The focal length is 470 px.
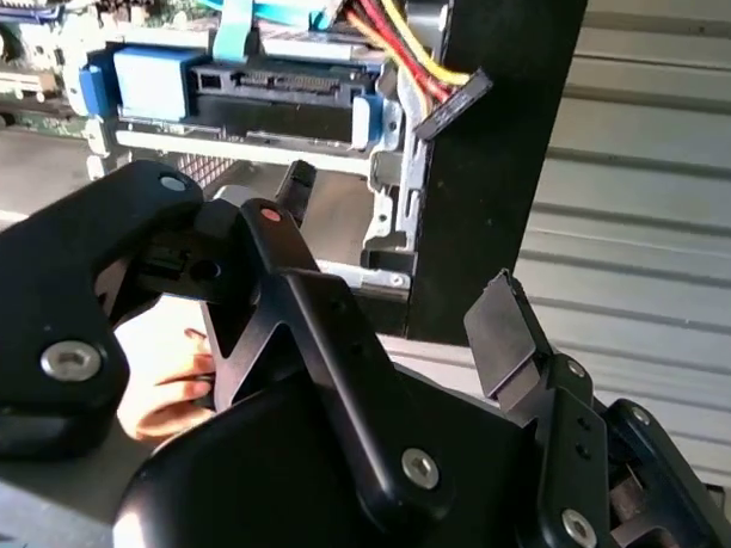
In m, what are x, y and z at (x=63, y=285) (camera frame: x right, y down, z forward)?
(-0.044, 0.002, 0.068)

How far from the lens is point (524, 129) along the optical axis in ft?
0.468

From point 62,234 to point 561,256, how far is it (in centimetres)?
33.9

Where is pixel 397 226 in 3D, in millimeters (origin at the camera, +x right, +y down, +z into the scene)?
(12, -18, 175)

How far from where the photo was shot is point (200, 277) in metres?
0.102

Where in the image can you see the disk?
(276,90)

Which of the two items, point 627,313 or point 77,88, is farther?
point 627,313

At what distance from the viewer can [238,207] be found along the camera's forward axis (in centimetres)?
11.6

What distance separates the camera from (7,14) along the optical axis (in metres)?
0.307

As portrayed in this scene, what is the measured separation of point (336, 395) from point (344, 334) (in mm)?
13

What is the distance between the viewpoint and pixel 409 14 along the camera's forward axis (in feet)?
0.450

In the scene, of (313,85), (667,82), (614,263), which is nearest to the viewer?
(313,85)

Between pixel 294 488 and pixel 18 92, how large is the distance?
1.287ft

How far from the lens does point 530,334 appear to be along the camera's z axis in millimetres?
126

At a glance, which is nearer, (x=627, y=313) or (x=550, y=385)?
(x=550, y=385)

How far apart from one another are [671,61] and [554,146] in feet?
0.252

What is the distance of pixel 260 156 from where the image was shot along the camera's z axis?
0.186 metres

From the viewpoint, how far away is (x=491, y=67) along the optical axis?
0.444ft
